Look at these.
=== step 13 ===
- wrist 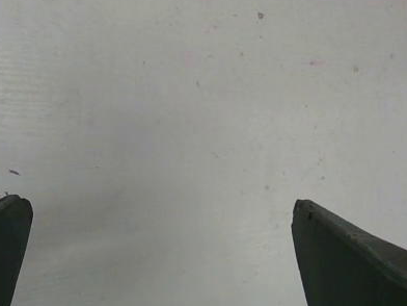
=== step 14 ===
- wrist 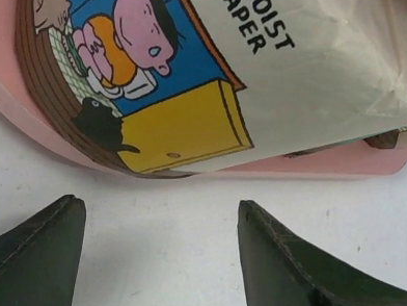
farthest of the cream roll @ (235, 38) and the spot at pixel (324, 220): spot at pixel (324, 220)
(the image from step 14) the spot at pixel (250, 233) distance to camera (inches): 4.8
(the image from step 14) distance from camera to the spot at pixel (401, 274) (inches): 15.4
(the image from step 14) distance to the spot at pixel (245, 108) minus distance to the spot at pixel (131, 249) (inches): -3.7
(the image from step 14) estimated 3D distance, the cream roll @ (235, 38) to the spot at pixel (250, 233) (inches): 2.0
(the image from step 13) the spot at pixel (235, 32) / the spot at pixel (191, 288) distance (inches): 6.4
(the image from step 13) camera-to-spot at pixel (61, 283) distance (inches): 9.2
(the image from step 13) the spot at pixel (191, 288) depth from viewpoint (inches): 10.7
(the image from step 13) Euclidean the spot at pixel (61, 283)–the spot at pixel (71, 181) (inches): 2.1
